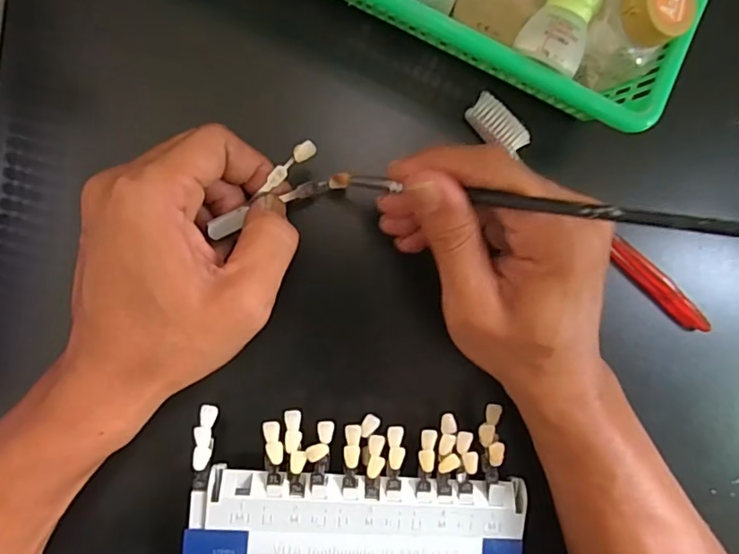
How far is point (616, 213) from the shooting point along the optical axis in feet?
0.617

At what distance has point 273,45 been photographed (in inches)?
13.41

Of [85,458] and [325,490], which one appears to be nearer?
[85,458]

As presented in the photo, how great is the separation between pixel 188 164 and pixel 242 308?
0.066 meters

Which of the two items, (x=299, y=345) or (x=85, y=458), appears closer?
(x=85, y=458)

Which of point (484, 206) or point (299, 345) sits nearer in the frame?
point (484, 206)

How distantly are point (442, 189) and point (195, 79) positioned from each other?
0.692ft

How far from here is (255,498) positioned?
28.4 cm

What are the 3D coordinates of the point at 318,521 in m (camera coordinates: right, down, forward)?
(-0.026, 0.125, 0.285)

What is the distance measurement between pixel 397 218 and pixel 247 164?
7.7 centimetres

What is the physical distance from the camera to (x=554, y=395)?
0.836 feet

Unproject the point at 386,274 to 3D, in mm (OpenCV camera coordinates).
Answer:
(11, -2, 334)

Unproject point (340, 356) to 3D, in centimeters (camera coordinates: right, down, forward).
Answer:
(-1.7, 4.8, 33.1)

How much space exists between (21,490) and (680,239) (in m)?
0.620

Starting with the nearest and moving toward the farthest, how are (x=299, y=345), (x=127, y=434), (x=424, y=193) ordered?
(x=424, y=193)
(x=127, y=434)
(x=299, y=345)

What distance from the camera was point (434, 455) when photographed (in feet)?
0.936

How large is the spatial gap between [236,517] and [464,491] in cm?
11.8

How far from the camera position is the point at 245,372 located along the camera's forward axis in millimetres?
325

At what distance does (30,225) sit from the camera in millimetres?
298

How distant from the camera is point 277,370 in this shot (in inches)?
12.90

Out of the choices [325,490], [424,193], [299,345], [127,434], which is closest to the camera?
[424,193]

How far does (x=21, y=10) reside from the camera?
301 mm

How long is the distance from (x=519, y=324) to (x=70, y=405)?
7.57 inches
